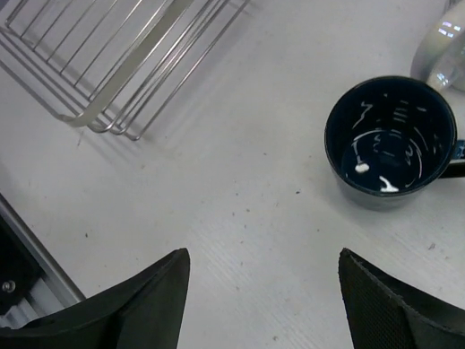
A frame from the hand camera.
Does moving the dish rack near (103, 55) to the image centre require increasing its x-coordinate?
Yes

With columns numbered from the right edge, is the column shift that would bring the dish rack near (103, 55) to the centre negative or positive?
Negative

